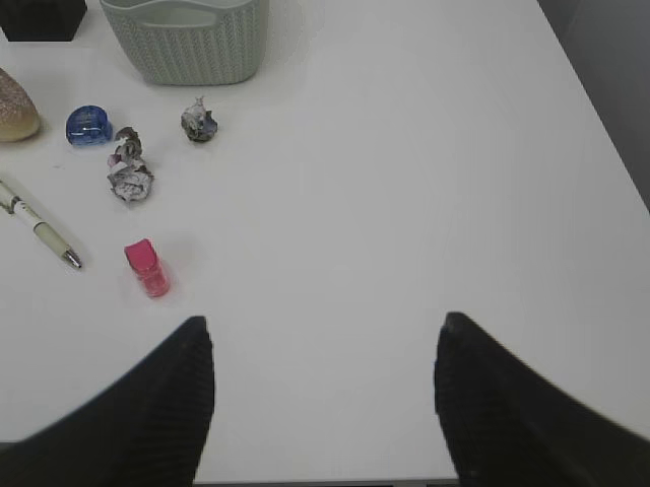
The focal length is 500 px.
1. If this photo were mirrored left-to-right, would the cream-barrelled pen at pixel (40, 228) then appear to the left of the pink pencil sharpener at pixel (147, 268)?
No.
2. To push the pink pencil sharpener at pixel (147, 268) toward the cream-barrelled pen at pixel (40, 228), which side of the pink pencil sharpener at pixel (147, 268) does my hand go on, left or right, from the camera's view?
Right.
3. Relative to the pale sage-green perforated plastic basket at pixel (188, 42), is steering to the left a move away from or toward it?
Toward.
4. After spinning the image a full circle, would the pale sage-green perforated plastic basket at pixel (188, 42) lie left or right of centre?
Left.
